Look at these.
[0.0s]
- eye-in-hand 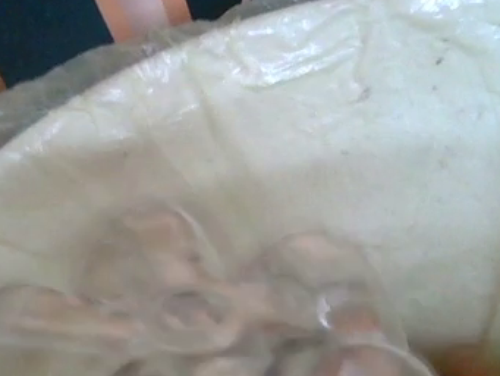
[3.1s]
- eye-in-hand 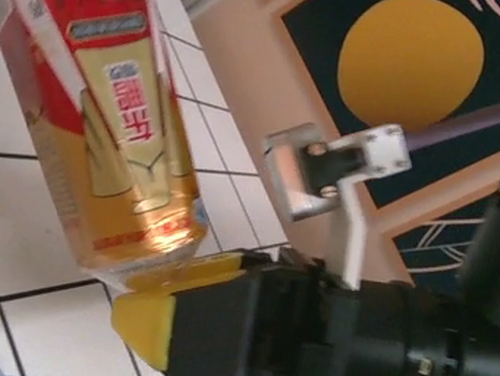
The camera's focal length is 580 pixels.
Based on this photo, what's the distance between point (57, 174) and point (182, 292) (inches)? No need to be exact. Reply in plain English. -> A straight line from point (57, 174) to point (182, 292) would be 3 in long.
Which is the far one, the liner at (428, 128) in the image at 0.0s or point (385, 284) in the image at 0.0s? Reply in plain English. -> Measured from the camera, the farther of the liner at (428, 128) in the image at 0.0s and point (385, 284) in the image at 0.0s is point (385, 284) in the image at 0.0s.
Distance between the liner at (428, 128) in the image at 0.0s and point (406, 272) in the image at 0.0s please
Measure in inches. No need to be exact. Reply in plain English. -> The 3D distance between the liner at (428, 128) in the image at 0.0s and point (406, 272) in the image at 0.0s comes to 3 in.
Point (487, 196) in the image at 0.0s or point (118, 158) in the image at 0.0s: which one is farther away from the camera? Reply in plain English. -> For point (487, 196) in the image at 0.0s versus point (118, 158) in the image at 0.0s, the deeper object is point (487, 196) in the image at 0.0s.
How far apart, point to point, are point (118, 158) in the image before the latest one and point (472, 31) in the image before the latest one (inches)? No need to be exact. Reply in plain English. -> Point (118, 158) in the image before the latest one and point (472, 31) in the image before the latest one are 4 in apart.
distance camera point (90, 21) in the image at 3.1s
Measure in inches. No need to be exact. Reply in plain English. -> Point (90, 21) in the image at 3.1s lies at roughly 9 in from the camera.
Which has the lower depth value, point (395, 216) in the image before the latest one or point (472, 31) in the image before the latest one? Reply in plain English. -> Comparing point (395, 216) in the image before the latest one and point (472, 31) in the image before the latest one, the smaller distance from the camera belongs to point (472, 31) in the image before the latest one.
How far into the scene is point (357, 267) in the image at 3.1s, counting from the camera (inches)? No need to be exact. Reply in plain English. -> The depth of point (357, 267) in the image at 3.1s is 10 in.
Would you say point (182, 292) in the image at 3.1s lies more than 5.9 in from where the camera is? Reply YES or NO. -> YES
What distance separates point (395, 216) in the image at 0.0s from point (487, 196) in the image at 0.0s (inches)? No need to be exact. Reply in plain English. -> Point (487, 196) in the image at 0.0s lies at a distance from point (395, 216) in the image at 0.0s of about 1 in.
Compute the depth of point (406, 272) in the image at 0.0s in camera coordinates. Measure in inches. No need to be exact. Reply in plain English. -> The depth at point (406, 272) in the image at 0.0s is 9 in.
